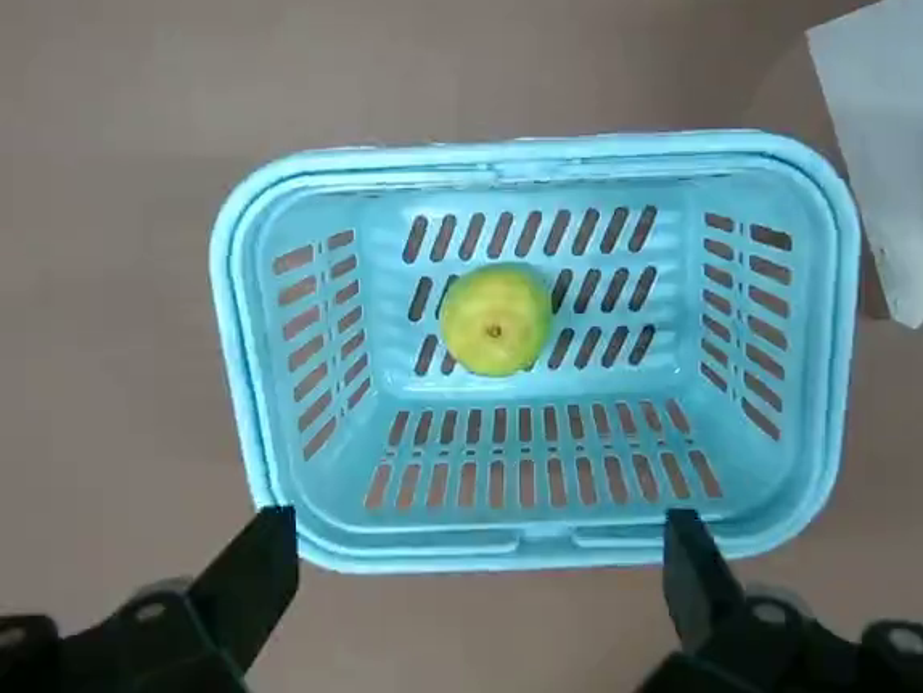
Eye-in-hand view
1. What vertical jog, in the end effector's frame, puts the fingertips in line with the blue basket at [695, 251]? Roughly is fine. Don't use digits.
up six centimetres
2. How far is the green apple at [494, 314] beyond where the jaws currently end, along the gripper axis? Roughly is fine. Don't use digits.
twenty-eight centimetres
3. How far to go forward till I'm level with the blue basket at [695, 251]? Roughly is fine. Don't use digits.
thirty-three centimetres
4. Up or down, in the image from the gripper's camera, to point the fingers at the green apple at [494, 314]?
up
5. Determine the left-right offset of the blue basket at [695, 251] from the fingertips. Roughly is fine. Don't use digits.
right fourteen centimetres
